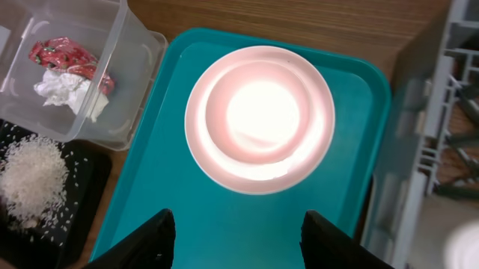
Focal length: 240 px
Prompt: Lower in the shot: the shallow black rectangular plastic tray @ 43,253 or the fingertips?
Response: the shallow black rectangular plastic tray @ 43,253

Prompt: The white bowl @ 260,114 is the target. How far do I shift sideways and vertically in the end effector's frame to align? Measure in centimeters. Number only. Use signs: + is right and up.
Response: (3, -4)

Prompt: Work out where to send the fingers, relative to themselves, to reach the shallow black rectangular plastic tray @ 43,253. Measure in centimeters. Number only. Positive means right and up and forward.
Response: (-30, -25, 19)

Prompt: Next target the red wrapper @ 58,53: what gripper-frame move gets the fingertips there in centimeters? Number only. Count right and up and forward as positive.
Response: (-28, 3, 32)

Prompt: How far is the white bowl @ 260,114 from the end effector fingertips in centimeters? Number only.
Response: 24

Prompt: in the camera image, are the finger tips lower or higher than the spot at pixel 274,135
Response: lower

